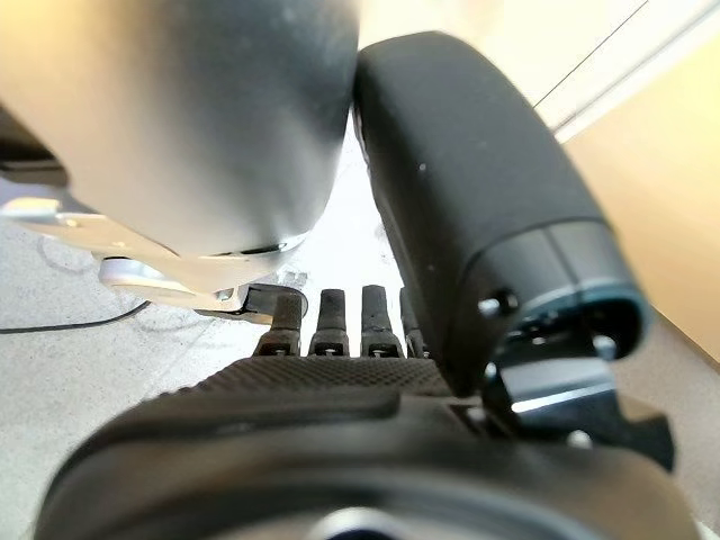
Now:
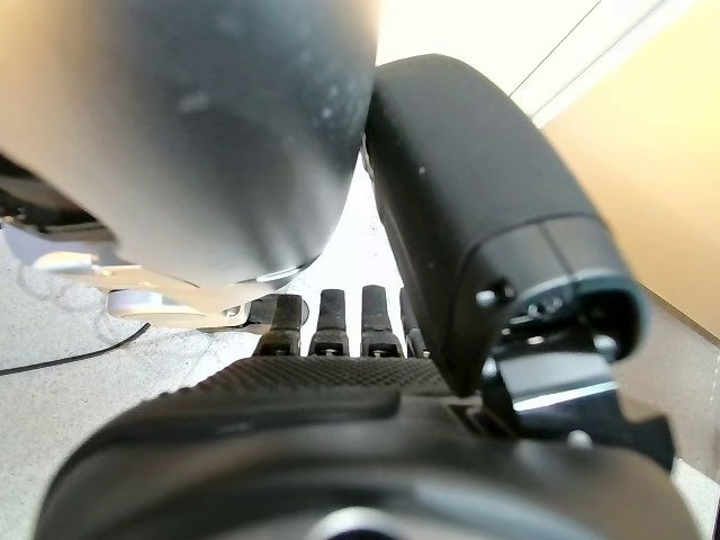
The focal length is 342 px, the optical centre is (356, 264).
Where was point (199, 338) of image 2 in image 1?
[196, 320]
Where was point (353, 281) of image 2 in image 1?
[354, 280]
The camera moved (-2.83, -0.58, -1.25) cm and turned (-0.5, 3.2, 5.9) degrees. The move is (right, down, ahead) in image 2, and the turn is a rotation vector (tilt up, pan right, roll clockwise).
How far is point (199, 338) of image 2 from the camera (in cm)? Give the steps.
Match in image 1: (196, 320)
Lens distortion: small
Without the rotation = (196, 320) rotated by (0.5, -3.2, -5.9) degrees = (179, 336)
Disparity in x = 179 - 199 = -20 px
Pixels from centre = 179 - 356 = -177 px
Depth = (focal length · move right - pixels from centre · move ahead) / disparity = (342 · (-2.83) - (-177) · (-1.25)) / (-20) = (-967.86 - 221.25) / (-20) = -1189.11 / (-20) = 59.5 cm
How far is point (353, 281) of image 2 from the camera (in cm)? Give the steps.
Match in image 1: (354, 280)
Lens distortion: small
Without the rotation = (354, 280) rotated by (0.5, -3.2, -5.9) degrees = (336, 278)
Disparity in x = 336 - 353 = -17 px
Pixels from centre = 336 - 356 = -20 px
Depth = (focal length · move right - pixels from centre · move ahead) / disparity = (342 · (-2.83) - (-20) · (-1.25)) / (-17) = (-967.86 - 25) / (-17) = -992.86 / (-17) = 58.4 cm
